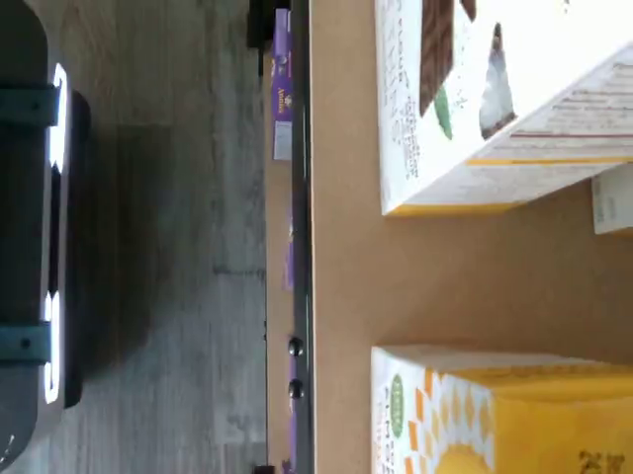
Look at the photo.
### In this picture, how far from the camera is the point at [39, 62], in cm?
roughly 63.3 centimeters

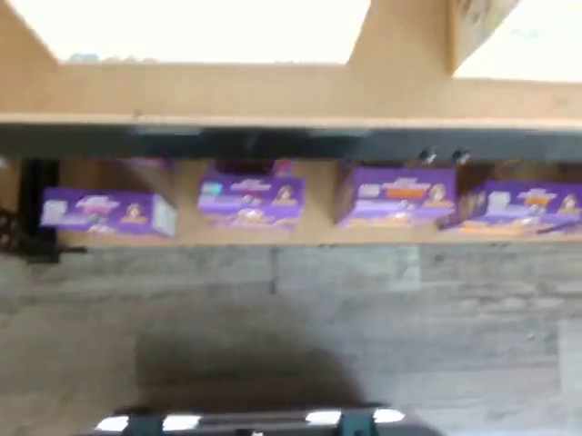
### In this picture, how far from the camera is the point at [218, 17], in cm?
roughly 22.9 centimeters

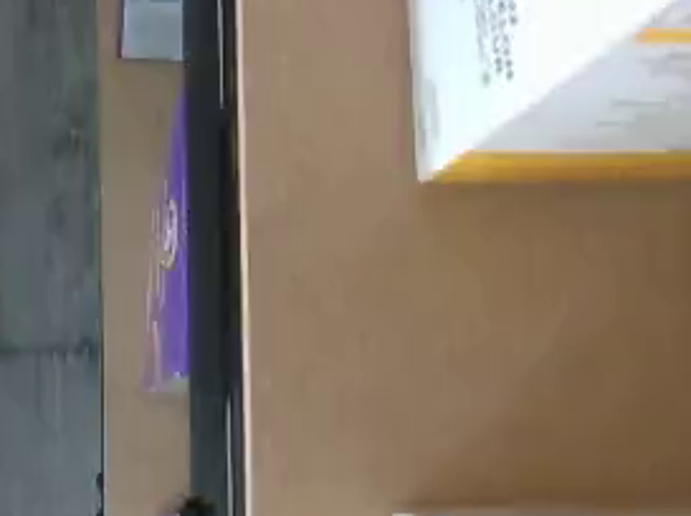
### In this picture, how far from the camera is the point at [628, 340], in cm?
roughly 25.8 centimeters

